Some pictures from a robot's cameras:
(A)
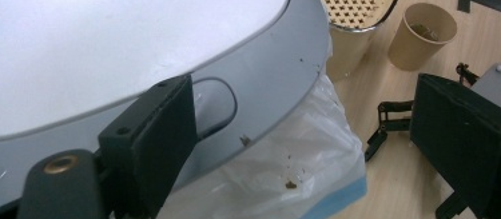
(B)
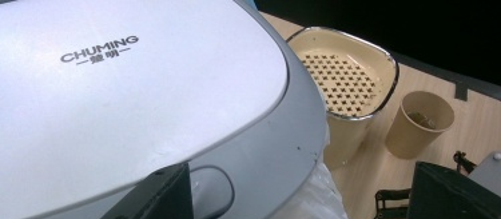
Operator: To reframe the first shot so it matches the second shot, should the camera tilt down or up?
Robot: up
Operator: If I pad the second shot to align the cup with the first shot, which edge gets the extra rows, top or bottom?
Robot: bottom
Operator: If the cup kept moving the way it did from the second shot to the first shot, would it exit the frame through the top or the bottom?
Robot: the top
